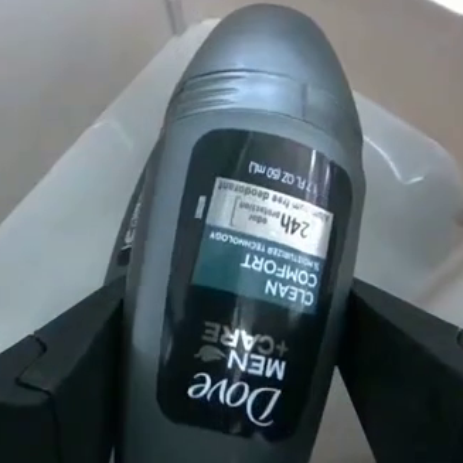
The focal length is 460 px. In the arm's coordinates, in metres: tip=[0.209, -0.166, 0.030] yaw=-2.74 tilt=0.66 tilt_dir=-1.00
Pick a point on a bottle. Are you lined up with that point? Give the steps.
Bottle: pixel (242, 228)
Going straight down, the gripper lands at: (241, 299)
Error right in the picture ≈ 0.002 m
Error up in the picture ≈ 0.008 m
Picture right, in the arm's axes = (cos(yaw), sin(yaw)) = (cos(-2.74), sin(-2.74)) = (-0.920, -0.391)
Picture up, in the arm's axes = (-sin(yaw), cos(yaw)) = (0.391, -0.920)
Move = error right × picture right + error up × picture up = 0.002 × (-0.920, -0.391) + 0.008 × (0.391, -0.920) = (0.001, -0.008) m
New position = tip + move = (0.209, -0.166) + (0.001, -0.008) = (0.210, -0.174) m
Distance to move = √(0.001² + (-0.008)²) = 0.008 m
Lined up (within 0.02 m)? 0.008 < 0.02, so yes
